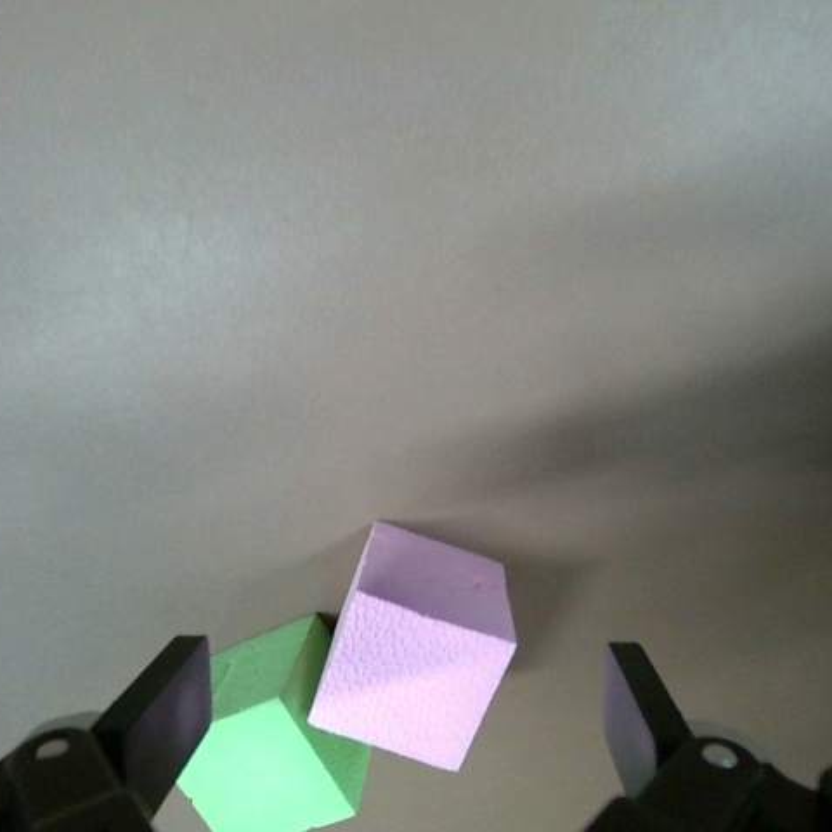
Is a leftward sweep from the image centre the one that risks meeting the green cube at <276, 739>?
yes
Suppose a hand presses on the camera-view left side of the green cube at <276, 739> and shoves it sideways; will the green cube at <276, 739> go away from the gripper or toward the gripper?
toward the gripper
